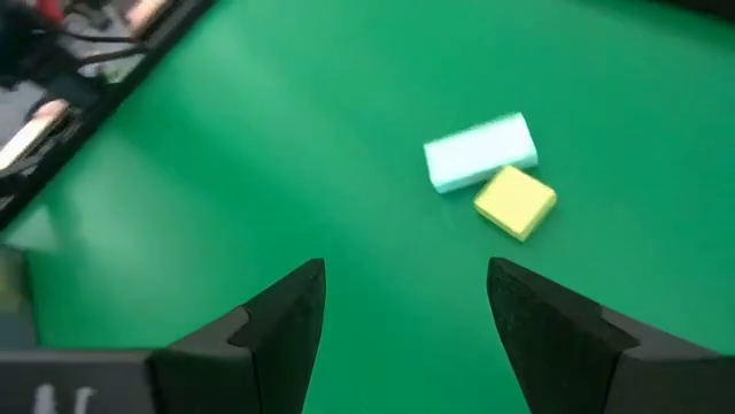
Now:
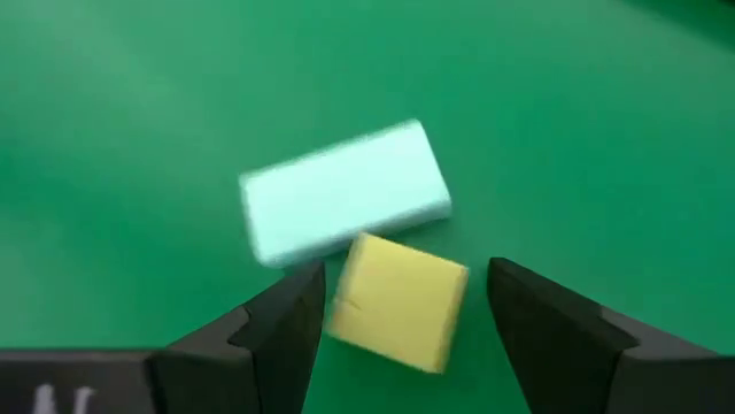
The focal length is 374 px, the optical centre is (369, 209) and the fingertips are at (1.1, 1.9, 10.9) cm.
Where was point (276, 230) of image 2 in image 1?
[442, 170]
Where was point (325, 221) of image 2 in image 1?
[467, 166]
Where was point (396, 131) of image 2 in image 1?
[507, 117]
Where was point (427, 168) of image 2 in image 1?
[524, 137]
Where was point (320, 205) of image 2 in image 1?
[465, 158]
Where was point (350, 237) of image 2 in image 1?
[480, 175]
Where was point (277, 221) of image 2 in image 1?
[442, 166]
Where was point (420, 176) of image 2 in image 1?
[520, 141]
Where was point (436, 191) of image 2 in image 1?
[528, 149]
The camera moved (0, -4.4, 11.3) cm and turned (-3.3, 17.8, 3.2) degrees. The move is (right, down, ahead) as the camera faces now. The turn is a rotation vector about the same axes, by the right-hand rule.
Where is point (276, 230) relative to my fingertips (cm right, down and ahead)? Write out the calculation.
In image 1: (442, 170)
Lens distortion: small
Corrected for the turn = (442, 170) rotated by (3.3, -17.8, -3.2) degrees = (322, 148)
Shift in y = 148 - 230 = -82 px
Pixels from centre = 148 - 209 = -61 px
Depth = (focal length × move down - pixels from centre × move ahead) / shift = (374 × (-4.4) - (-61) × 11.3) / (-82) = (-1645.6 - (-689.3)) / (-82) = -956.3 / (-82) = 11.7 cm
Right of the camera = (x - centre x) × depth / focal length = (276 - 369) × 11.7 / 374 = -2.9 cm
Down from the camera = (y - centre y) × depth / focal length = (230 - 209) × 11.7 / 374 = 0.7 cm
Offset = (right, down, depth) - fingertips = (-2.9, 0.7, 11.7) - (1.1, 1.9, 10.9) = (-4.0, -1.2, 0.8) cm
Between the fingers? maybe
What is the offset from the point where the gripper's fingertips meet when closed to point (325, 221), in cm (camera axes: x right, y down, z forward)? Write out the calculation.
In image 1: (467, 166)
Lens distortion: small
Corrected for the turn = (467, 166) rotated by (3.3, -17.8, -3.2) degrees = (346, 143)
Shift in y = 143 - 221 = -78 px
Pixels from centre = 143 - 209 = -66 px
Depth = (focal length × move down - pixels from centre × move ahead) / shift = (374 × (-4.4) - (-66) × 11.3) / (-78) = (-1645.6 - (-745.8)) / (-78) = -899.8 / (-78) = 11.5 cm
Right of the camera = (x - centre x) × depth / focal length = (325 - 369) × 11.5 / 374 = -1.4 cm
Down from the camera = (y - centre y) × depth / focal length = (221 - 209) × 11.5 / 374 = 0.4 cm
Offset = (right, down, depth) - fingertips = (-1.4, 0.4, 11.5) - (1.1, 1.9, 10.9) = (-2.5, -1.5, 0.6) cm
Between the fingers? maybe
